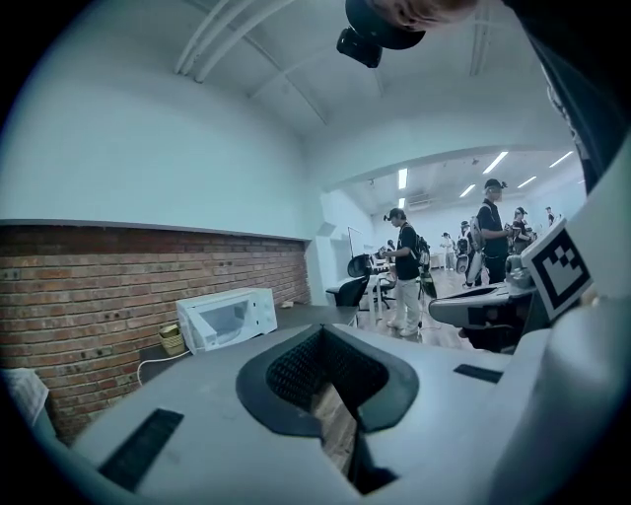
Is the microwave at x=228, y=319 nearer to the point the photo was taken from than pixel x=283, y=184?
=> yes
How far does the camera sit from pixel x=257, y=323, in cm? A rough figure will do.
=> 74 centimetres
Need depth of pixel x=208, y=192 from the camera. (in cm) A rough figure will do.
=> 83 centimetres
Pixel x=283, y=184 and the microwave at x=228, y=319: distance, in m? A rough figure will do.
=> 1.41 metres
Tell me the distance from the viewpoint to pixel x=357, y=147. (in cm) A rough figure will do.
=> 167 centimetres
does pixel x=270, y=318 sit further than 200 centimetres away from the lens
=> no
